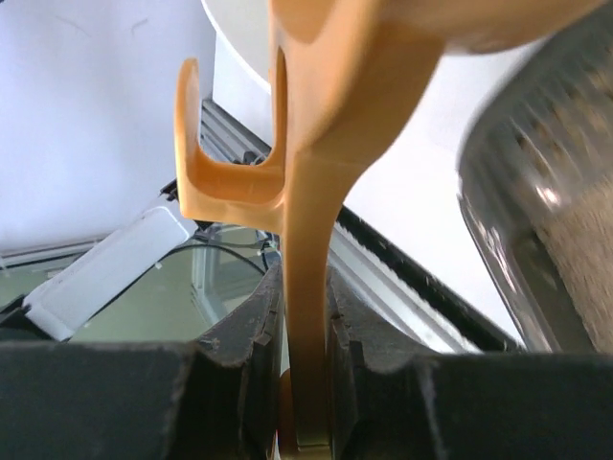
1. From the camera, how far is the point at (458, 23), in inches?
Estimated at 2.1 in.
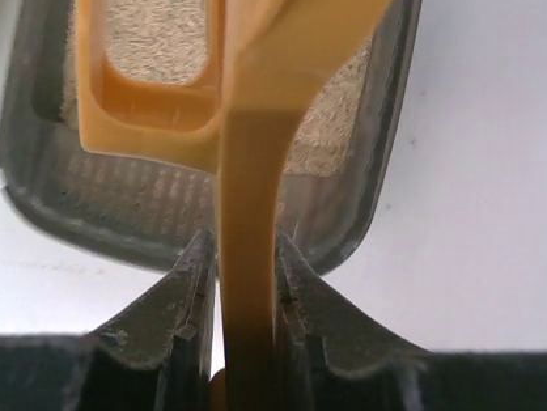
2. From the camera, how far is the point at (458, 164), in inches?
Estimated at 15.6 in.
